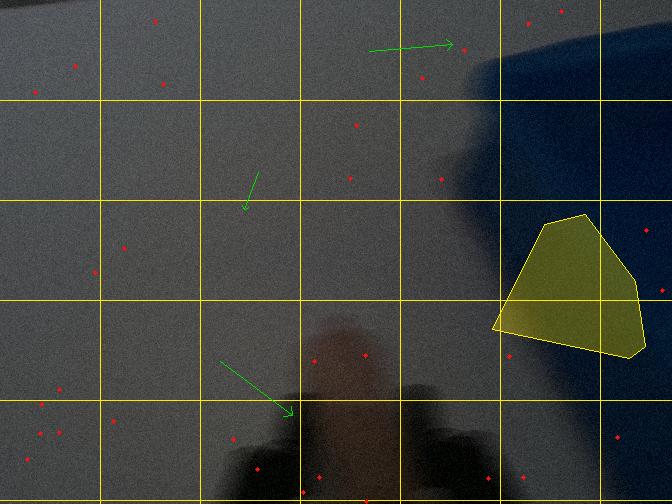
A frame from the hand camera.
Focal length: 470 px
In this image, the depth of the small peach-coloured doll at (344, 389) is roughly sixteen centimetres.
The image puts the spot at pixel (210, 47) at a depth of twenty-eight centimetres.
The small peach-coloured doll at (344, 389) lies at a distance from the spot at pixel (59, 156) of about nineteen centimetres.
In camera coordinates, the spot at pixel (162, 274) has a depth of twenty-one centimetres.
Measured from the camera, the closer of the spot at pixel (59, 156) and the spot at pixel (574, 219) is the spot at pixel (574, 219).
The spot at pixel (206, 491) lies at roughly seventeen centimetres from the camera.
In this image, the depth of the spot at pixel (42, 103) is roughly twenty-five centimetres.
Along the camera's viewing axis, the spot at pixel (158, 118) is twenty-five centimetres out.
